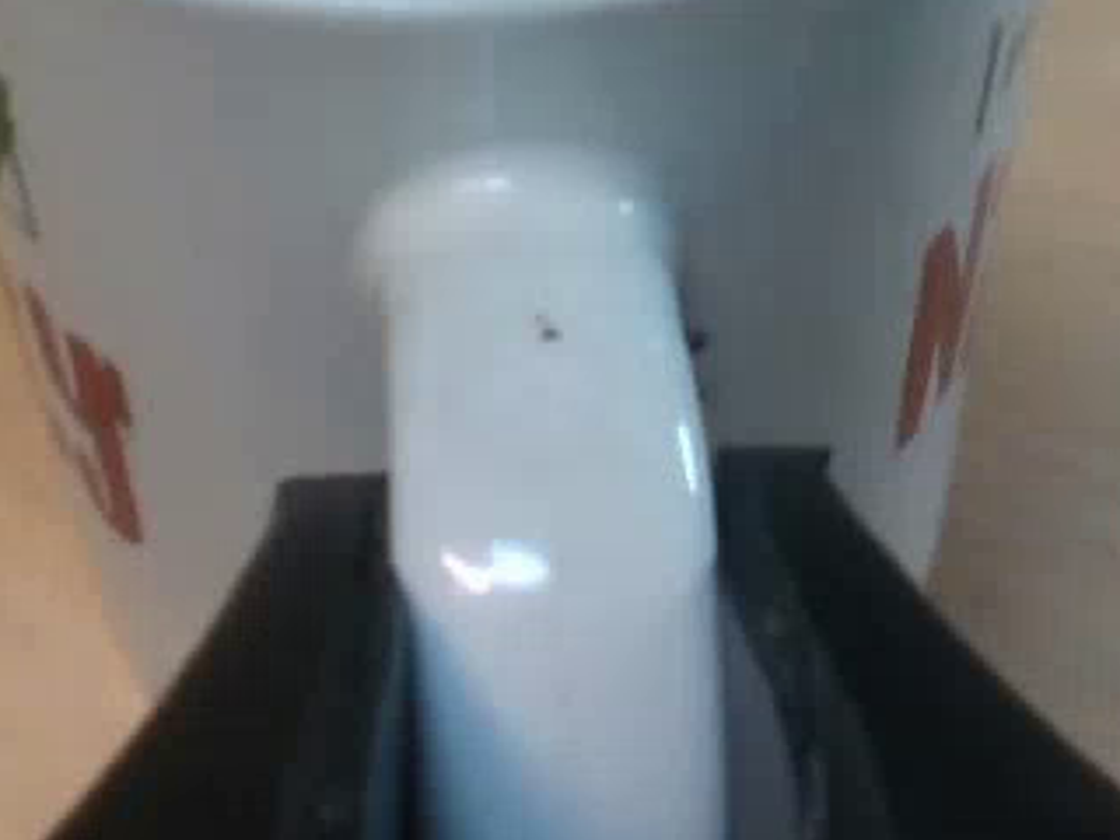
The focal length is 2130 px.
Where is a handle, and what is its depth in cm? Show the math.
Location: (551, 484)
Opposite edges: (393, 561), (710, 532)
Apparent span = √((710 - 393)² + (561 - 532)²) = 318 px
Actual span ≈ 1.5 cm
Depth = focal length × actual span / apparent span = 2130 × 1.5 / 318 = 10.0 cm
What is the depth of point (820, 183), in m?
0.135
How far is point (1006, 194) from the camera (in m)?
0.361
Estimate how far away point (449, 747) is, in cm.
9.7
